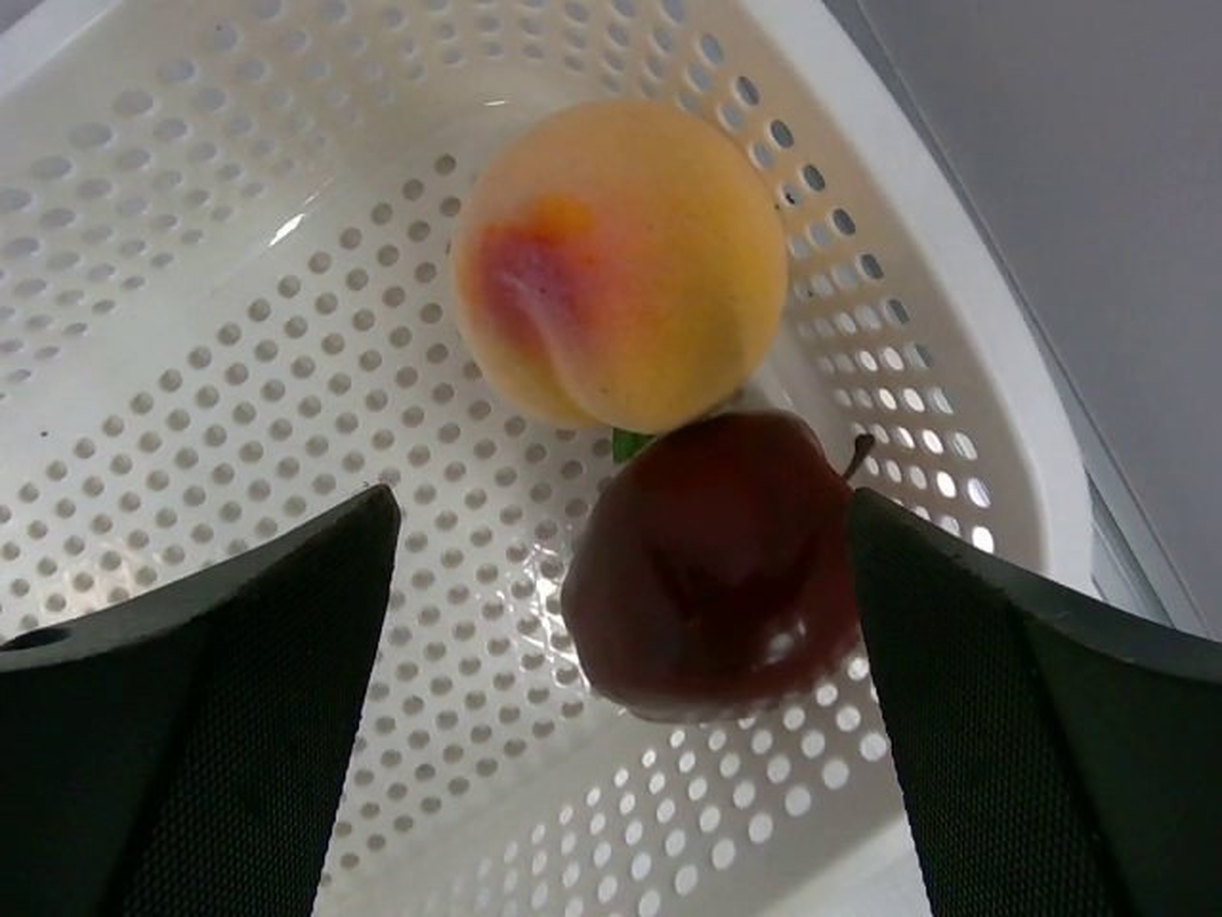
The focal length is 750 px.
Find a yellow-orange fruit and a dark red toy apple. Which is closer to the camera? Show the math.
Yellow-orange fruit: at (617, 266), depth ≈ 14.1 cm
Dark red toy apple: at (707, 600), depth ≈ 16.4 cm
Depths: 14.1 < 16.4
Closer to the camera: yellow-orange fruit
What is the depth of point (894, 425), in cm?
19.5
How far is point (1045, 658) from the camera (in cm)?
7.4
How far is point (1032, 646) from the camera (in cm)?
7.7
